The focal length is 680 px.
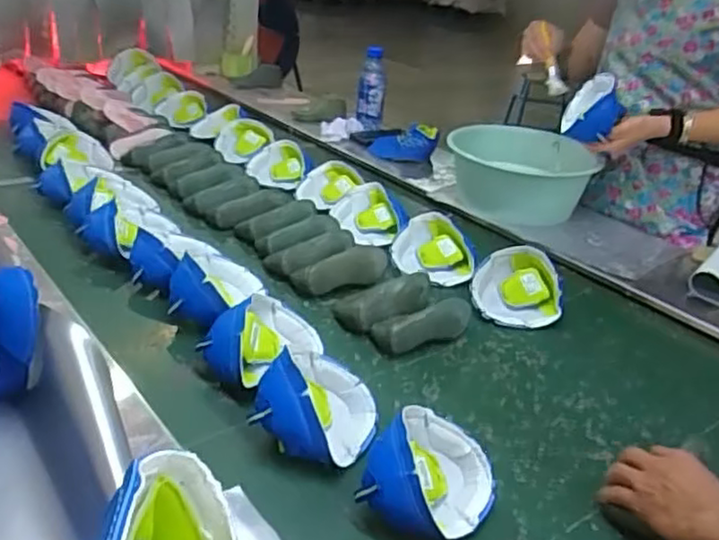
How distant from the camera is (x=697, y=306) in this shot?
1164 millimetres

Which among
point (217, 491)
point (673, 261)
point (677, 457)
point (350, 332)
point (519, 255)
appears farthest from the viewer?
point (673, 261)

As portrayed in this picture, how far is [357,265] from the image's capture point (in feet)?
3.51

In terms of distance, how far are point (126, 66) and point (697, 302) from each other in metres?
1.78

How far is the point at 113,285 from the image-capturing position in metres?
1.04

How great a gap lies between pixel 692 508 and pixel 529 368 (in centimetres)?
36.2

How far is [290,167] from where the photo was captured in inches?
58.61

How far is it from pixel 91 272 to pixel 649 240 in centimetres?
102.5

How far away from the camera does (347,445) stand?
2.505 feet

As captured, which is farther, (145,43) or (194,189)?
(145,43)

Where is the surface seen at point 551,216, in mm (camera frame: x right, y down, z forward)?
(390, -108, 1378)

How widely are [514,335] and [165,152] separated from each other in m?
0.87

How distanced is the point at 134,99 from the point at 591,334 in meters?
1.44

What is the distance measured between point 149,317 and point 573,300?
68.0cm

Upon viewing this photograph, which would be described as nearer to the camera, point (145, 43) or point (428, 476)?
point (428, 476)

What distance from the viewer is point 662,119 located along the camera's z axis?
1.28m

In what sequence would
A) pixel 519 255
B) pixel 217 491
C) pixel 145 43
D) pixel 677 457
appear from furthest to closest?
pixel 145 43, pixel 519 255, pixel 677 457, pixel 217 491

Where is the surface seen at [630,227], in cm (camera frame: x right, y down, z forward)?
(55.3, -8.7, 138.6)

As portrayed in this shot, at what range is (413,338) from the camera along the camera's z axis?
95.5 cm

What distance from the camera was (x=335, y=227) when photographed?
1.22 m

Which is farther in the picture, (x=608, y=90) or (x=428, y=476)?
(x=608, y=90)

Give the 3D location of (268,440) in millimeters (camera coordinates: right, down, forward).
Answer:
(-101, 190, 756)

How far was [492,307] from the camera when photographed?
3.550 ft
